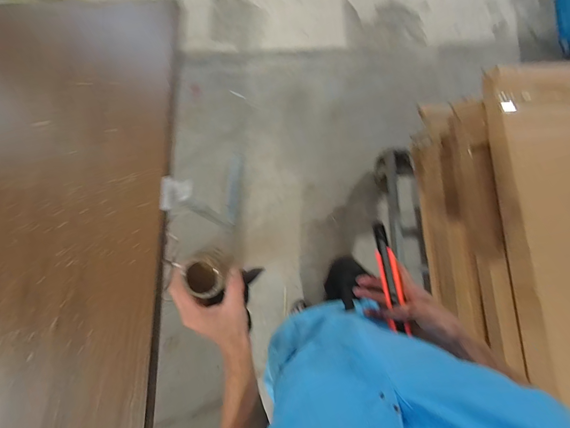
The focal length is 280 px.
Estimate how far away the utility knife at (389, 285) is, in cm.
44.7
